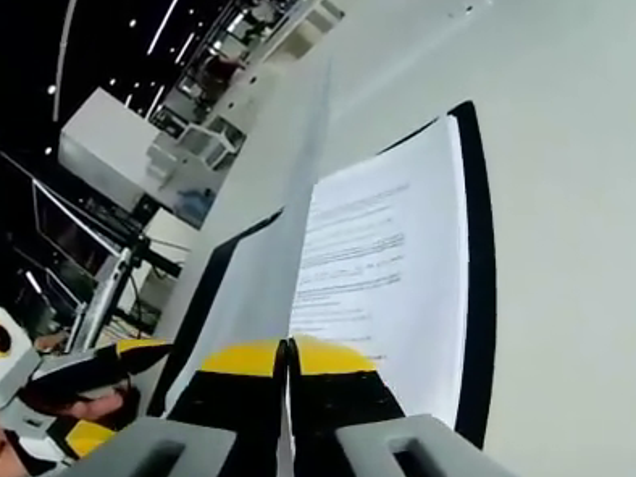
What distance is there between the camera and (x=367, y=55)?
0.506m

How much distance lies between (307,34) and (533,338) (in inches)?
133.14

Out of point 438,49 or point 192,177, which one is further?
point 192,177

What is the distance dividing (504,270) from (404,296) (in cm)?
6.2

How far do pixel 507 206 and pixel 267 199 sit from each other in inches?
15.33

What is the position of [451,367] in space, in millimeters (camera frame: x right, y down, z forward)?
(64, 63, 148)

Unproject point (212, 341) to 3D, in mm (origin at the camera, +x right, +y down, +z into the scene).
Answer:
(-123, 128, 386)

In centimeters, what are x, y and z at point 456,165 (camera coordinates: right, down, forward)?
(9.8, -4.8, 22.2)

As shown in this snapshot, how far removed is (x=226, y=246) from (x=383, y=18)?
20.35 inches

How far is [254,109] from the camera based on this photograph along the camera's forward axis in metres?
2.742

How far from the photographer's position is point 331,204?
31.6 centimetres

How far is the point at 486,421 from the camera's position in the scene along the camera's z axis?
125 millimetres

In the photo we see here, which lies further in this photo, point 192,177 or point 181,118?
point 181,118

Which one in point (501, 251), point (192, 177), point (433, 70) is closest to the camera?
point (501, 251)

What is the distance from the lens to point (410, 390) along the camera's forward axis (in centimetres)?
15.6

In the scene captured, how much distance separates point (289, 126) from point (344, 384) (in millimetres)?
616

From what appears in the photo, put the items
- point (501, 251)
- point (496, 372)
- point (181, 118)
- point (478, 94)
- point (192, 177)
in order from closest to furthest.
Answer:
1. point (496, 372)
2. point (501, 251)
3. point (478, 94)
4. point (192, 177)
5. point (181, 118)

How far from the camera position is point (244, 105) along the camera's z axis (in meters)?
2.751

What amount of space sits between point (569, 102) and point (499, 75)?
83 mm

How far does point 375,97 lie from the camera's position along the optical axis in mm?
397

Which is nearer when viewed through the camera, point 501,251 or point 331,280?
point 501,251

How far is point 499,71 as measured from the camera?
229mm

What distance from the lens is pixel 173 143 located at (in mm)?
3583
